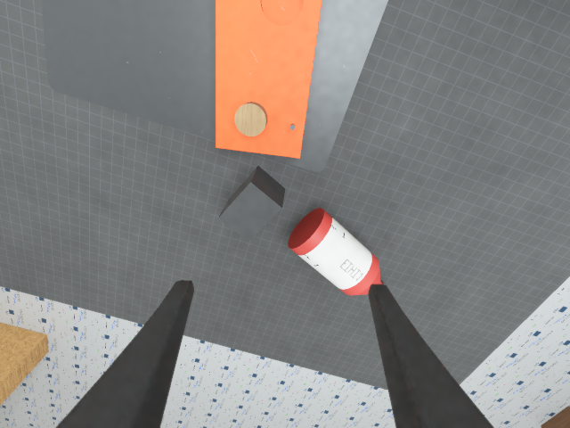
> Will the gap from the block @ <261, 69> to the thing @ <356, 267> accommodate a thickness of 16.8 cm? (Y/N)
N
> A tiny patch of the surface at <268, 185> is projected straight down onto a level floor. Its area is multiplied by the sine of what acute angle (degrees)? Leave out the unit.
0
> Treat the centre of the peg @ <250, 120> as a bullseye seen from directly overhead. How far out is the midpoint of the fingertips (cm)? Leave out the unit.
5.6
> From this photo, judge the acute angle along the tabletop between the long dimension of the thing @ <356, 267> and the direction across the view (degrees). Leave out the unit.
43
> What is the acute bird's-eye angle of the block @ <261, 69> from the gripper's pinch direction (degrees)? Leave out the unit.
85
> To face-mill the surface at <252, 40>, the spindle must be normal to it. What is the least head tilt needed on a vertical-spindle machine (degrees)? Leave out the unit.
0
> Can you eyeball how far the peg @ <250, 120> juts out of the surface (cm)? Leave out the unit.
1.6
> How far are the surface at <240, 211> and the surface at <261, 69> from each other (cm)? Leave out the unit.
16.1
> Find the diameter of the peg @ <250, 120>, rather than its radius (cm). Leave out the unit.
3.5
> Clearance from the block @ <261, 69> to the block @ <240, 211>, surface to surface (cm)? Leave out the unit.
2.7
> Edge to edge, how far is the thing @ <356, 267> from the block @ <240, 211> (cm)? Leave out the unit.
4.9
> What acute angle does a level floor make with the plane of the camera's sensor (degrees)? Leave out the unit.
27
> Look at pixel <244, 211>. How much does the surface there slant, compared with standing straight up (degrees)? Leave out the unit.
90
